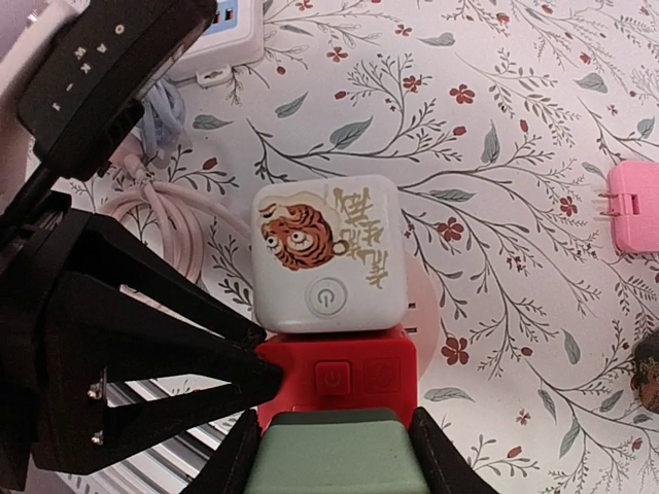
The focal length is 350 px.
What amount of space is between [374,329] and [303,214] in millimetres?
48

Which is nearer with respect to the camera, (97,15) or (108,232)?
(97,15)

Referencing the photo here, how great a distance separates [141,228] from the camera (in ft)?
0.75

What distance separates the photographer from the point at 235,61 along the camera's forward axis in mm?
226

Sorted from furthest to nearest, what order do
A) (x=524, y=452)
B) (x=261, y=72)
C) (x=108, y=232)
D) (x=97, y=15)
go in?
(x=261, y=72) > (x=524, y=452) > (x=108, y=232) > (x=97, y=15)

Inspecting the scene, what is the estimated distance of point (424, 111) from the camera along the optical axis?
21.6 centimetres

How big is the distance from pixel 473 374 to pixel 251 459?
162 mm

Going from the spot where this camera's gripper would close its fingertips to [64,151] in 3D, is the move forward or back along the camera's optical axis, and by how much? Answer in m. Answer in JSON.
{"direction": "back", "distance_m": 0.035}

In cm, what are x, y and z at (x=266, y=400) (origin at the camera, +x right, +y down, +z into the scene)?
(-2.3, 5.5, 11.5)

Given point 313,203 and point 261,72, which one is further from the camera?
point 261,72

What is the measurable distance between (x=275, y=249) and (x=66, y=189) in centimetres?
24.4

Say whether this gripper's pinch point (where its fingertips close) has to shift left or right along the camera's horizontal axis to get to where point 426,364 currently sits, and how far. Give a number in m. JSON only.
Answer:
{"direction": "right", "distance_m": 0.056}

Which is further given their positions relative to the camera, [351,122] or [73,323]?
[351,122]

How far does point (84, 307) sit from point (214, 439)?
7.30 inches

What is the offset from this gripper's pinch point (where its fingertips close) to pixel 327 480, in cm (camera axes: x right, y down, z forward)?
(-0.2, -0.3, -3.1)

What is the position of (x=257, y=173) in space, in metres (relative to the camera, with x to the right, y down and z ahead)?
(-0.048, -0.047, 0.223)

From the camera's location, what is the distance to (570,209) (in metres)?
0.20

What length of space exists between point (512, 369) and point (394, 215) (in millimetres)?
144

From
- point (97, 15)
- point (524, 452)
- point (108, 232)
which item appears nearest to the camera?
point (97, 15)

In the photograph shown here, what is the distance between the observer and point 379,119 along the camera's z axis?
0.22 m

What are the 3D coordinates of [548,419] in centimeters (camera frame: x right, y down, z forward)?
(14.4, 11.6, 18.3)

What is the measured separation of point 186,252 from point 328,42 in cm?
18.1

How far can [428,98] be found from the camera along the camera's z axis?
0.22 m

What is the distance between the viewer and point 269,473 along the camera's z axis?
0.07 meters

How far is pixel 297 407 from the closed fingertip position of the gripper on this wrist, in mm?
28

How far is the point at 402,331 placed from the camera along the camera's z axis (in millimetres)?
129

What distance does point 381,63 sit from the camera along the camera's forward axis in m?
0.22
